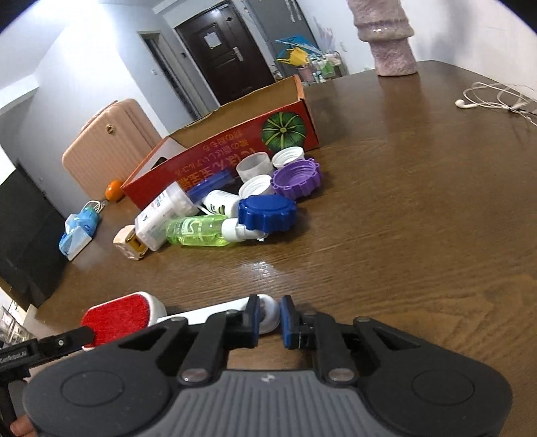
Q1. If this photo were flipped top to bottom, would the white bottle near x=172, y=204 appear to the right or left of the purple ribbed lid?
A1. Left.

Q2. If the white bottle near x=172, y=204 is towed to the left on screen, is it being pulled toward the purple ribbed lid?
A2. No.

